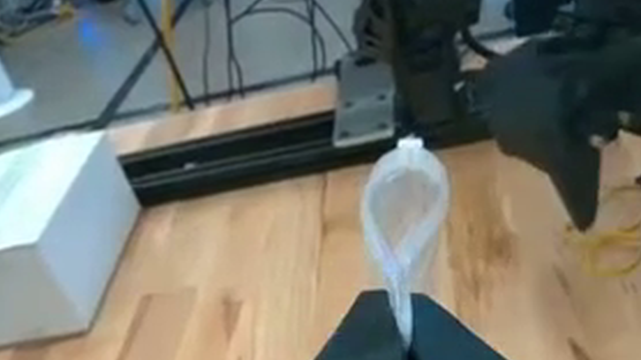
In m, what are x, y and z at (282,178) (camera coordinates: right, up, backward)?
(-0.031, 0.001, -0.615)

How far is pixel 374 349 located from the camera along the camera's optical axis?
83 millimetres

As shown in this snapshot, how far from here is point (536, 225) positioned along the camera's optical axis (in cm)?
48.0

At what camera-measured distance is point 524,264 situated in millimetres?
451

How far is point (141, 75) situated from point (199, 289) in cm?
280.3

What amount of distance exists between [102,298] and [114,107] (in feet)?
8.21

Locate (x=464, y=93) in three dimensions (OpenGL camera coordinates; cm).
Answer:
(11.2, 6.7, -58.2)

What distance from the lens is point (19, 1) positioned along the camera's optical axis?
173.52 inches

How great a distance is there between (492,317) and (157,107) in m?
2.51

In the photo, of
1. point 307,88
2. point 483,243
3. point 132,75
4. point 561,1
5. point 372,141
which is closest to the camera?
point 483,243

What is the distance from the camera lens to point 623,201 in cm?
47.4

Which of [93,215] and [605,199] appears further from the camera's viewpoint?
[93,215]

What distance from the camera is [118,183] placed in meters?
0.60

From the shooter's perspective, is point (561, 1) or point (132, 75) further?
point (132, 75)

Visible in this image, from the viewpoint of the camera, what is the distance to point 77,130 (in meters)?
2.84

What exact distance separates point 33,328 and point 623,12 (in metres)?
0.42

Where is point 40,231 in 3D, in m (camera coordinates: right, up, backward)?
(-0.180, -0.034, -0.482)

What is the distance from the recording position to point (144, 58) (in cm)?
335.7

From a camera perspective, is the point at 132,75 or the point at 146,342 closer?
the point at 146,342

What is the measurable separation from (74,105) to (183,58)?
48.7 cm

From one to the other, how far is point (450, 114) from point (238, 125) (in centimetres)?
21.7

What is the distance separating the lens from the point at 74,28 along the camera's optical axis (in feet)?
13.49

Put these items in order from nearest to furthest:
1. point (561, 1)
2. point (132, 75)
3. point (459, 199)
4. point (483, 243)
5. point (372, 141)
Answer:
point (483, 243), point (459, 199), point (372, 141), point (561, 1), point (132, 75)
